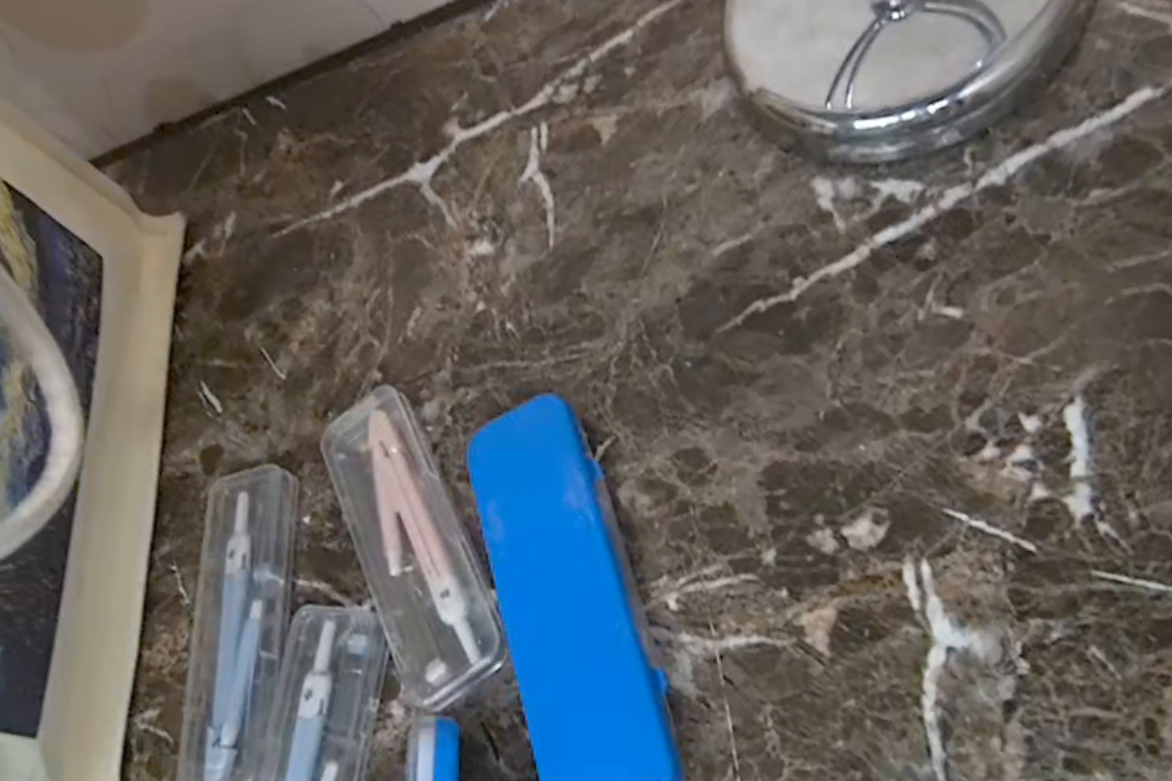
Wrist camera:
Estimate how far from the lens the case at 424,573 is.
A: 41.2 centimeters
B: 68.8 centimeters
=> A: 41.2 centimeters
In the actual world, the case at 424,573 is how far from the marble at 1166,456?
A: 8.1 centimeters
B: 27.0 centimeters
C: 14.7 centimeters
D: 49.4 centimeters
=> B: 27.0 centimeters
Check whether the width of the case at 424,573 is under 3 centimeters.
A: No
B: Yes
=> A: No
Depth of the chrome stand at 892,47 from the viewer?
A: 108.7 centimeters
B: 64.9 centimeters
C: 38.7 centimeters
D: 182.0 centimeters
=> C: 38.7 centimeters
